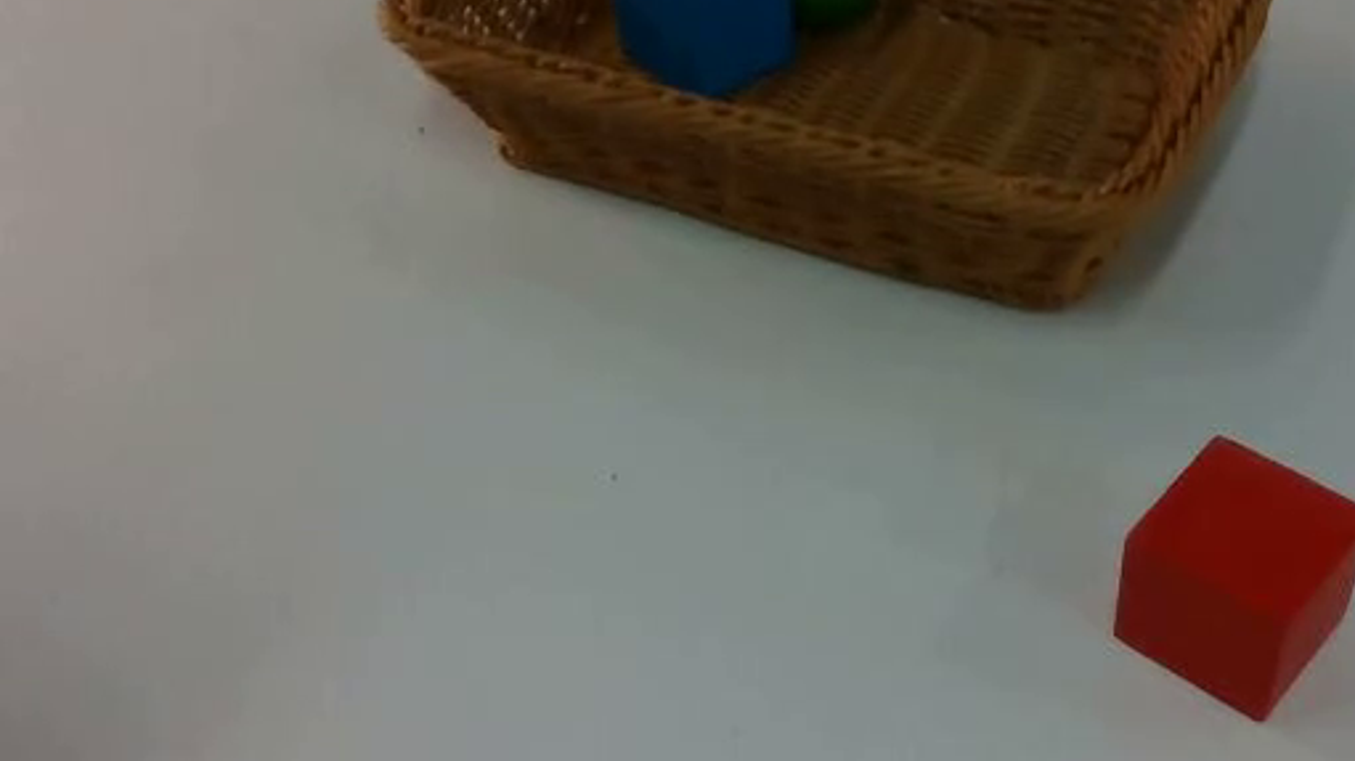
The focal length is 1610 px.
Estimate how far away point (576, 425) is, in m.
0.540
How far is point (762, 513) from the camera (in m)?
0.512
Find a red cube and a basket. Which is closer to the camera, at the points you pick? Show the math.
Red cube: pixel (1244, 576), depth ≈ 42.7 cm
Basket: pixel (876, 202), depth ≈ 53.6 cm
Depths: 42.7 < 53.6
Closer to the camera: red cube
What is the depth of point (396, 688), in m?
0.474
